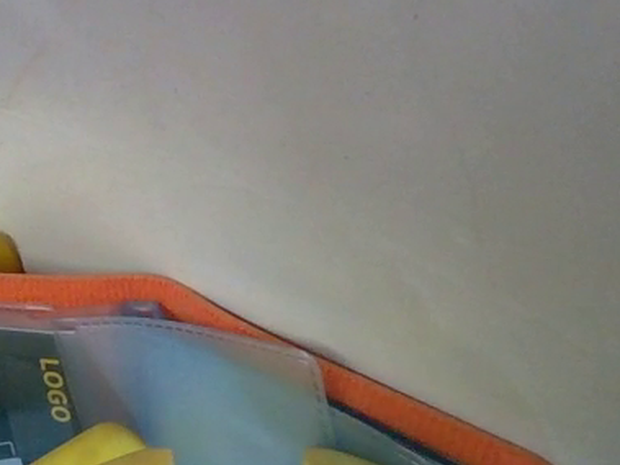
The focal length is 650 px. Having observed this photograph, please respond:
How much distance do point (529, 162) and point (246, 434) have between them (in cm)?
6.1

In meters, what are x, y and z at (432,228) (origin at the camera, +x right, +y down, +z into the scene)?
(0.014, 0.000, 0.075)

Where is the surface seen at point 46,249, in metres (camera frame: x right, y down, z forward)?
(-0.059, 0.004, 0.138)

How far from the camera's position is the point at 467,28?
65 millimetres

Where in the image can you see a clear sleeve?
(206, 413)

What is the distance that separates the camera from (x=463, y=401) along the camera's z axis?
0.267 ft

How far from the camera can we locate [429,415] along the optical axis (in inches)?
3.32

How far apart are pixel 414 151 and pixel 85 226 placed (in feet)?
0.25

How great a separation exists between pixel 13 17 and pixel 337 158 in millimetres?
73

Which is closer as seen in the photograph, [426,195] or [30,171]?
[426,195]

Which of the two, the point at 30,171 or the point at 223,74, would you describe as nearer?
the point at 223,74

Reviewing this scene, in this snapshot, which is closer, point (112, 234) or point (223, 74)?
point (223, 74)

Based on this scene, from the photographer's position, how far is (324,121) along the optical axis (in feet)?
0.26

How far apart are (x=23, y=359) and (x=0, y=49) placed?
6.0 cm

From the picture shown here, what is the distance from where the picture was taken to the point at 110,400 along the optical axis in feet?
0.37

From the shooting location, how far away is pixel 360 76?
0.242ft

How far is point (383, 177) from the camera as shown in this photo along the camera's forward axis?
7.7cm

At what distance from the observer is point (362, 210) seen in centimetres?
8.0
